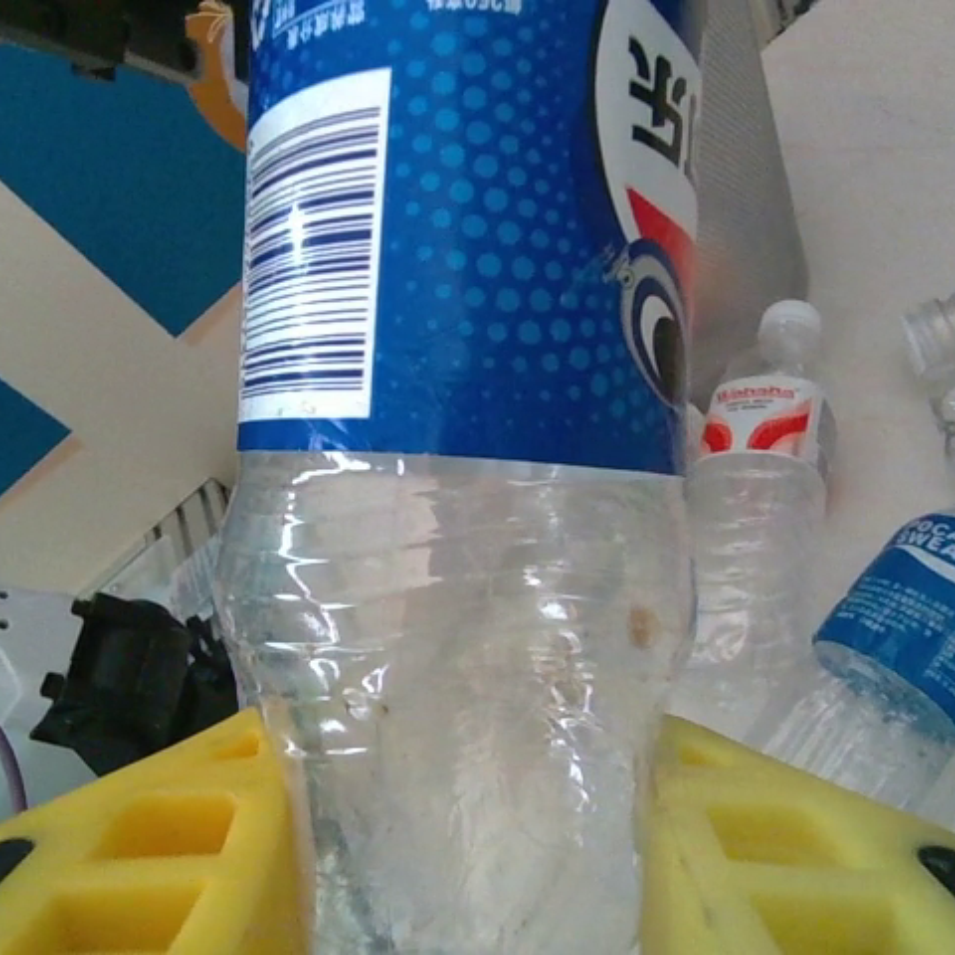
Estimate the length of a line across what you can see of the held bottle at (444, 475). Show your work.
Physical size ≈ 4.6 cm
Edge pixels: (239, 472), (681, 480)
Apparent size = √((681 − 239)² + (480 − 472)²) = 442 px
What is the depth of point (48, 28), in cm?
14.3
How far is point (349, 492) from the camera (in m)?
0.072
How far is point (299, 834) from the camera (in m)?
0.070
